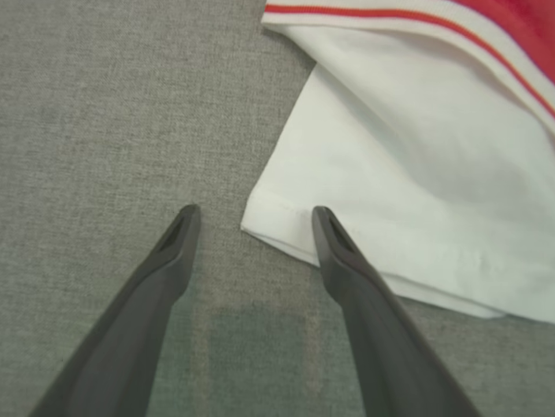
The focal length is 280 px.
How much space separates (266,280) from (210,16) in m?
0.122

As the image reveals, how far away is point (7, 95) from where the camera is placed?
0.105m

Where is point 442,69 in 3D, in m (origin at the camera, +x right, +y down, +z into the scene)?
(0.062, -0.053, 0.109)

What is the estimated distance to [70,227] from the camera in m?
0.097

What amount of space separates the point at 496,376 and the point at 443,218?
63mm

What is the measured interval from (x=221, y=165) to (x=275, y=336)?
0.067 metres

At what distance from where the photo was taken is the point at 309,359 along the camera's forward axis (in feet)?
0.337

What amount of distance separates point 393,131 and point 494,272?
0.065 meters

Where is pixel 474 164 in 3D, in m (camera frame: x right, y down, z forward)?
(0.070, -0.016, 0.105)

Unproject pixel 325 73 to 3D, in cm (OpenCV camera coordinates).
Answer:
(2.1, -5.9, 12.2)

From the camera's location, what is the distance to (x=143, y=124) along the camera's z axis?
10.9 centimetres

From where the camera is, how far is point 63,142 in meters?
0.103

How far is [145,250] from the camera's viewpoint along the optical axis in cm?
10.0

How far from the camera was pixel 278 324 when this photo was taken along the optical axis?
10.3 cm

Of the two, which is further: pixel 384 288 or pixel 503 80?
pixel 503 80

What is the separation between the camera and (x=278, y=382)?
0.100 metres

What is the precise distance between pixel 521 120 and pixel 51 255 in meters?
0.181

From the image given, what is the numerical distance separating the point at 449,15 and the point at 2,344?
201mm

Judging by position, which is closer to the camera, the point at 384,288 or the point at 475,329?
the point at 384,288

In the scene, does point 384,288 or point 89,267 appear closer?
point 384,288

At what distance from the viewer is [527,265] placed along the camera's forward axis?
11.1 cm
